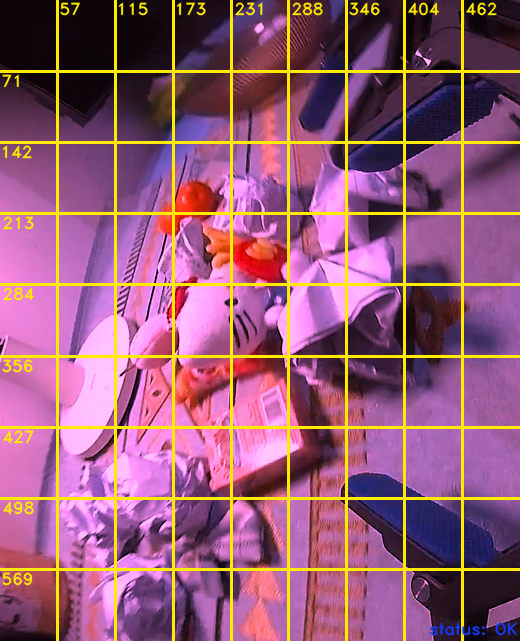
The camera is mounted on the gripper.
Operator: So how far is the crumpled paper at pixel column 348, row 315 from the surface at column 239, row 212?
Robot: As the crow flies, the crumpled paper at pixel column 348, row 315 to the surface at column 239, row 212 is 5.5 in.
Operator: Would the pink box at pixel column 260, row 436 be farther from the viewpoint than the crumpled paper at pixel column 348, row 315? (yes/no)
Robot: yes
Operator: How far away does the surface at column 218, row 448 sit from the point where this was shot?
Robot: Judging by eye, the surface at column 218, row 448 is 7.2 in from the camera.
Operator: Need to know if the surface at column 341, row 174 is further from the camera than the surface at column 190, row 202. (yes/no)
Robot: no
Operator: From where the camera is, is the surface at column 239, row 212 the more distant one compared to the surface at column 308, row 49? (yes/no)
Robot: no
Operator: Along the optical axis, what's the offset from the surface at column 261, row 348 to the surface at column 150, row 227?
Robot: The depth of the surface at column 150, row 227 exceeds that of the surface at column 261, row 348 by 10.2 in.
